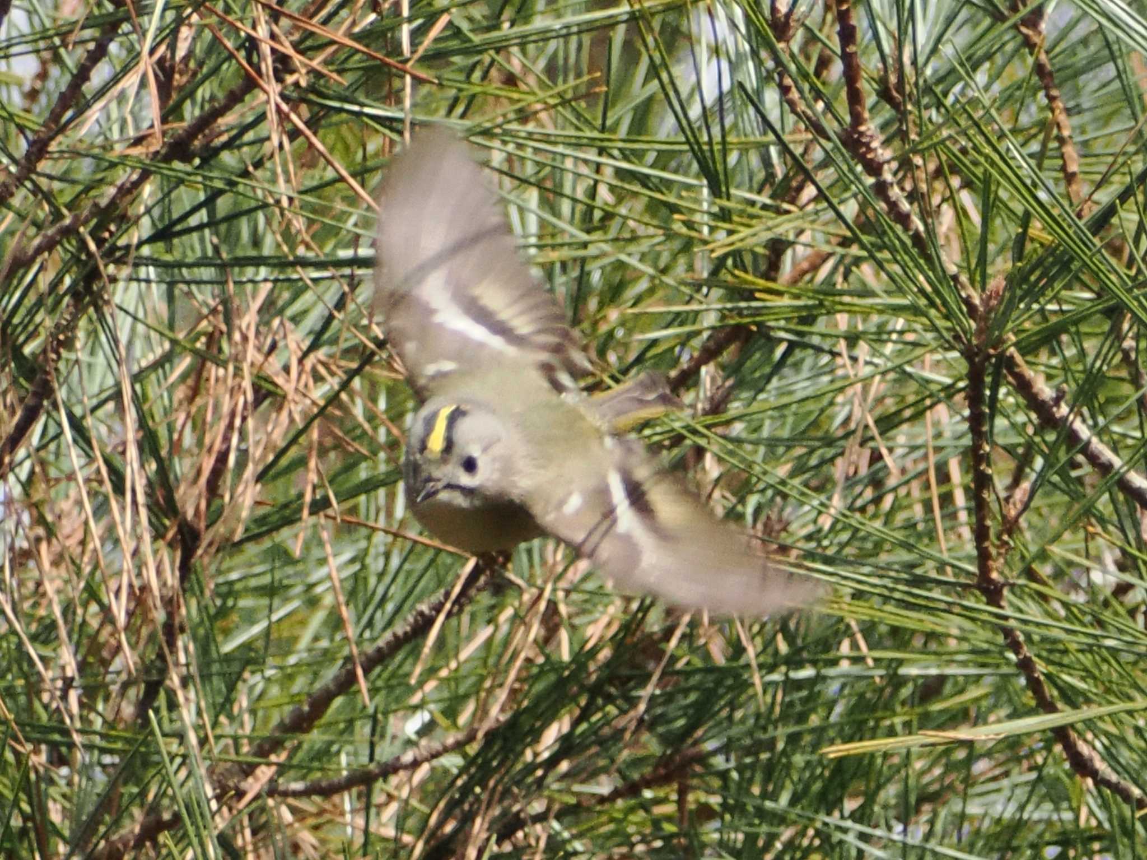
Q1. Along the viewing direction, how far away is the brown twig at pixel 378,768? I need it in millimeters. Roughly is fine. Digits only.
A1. 394

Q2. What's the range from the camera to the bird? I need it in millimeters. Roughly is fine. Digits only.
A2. 467

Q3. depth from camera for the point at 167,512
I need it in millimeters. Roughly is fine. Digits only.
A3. 401

